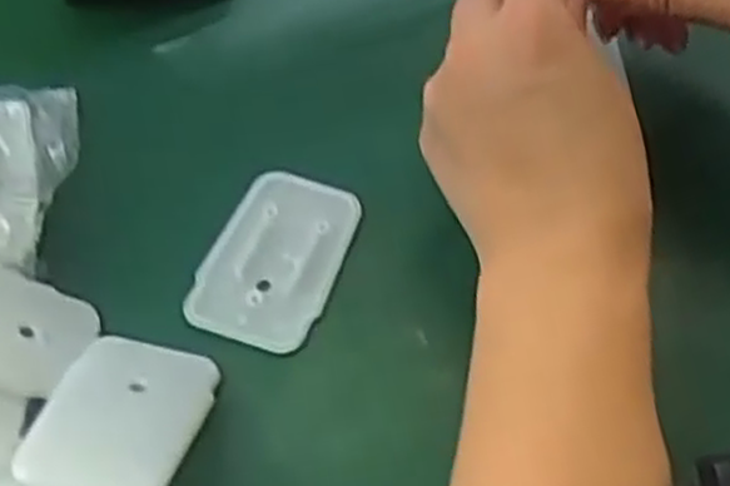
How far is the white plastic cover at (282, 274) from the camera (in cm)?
34.8
